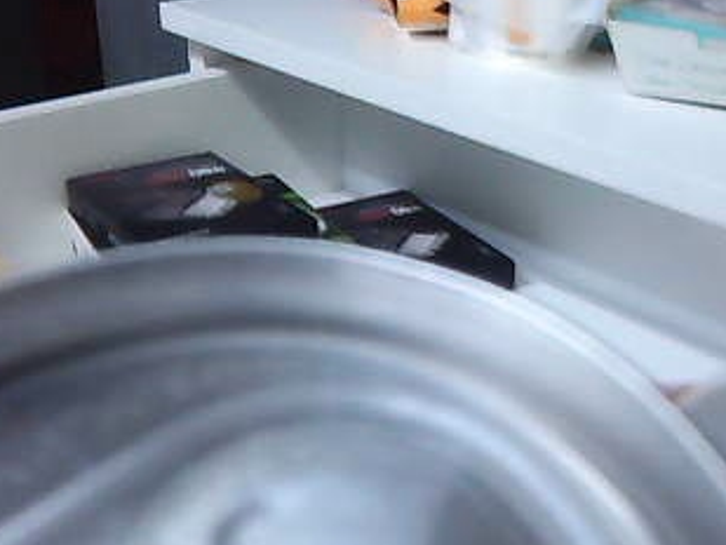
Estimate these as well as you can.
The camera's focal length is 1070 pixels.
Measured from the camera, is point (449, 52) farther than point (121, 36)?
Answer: No
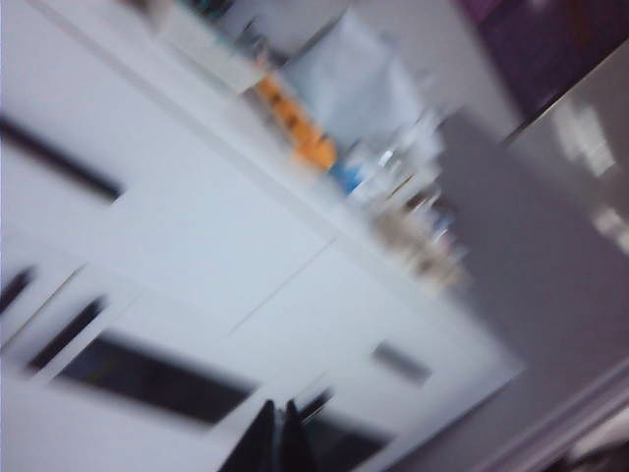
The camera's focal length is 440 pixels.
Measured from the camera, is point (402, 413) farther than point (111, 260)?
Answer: Yes
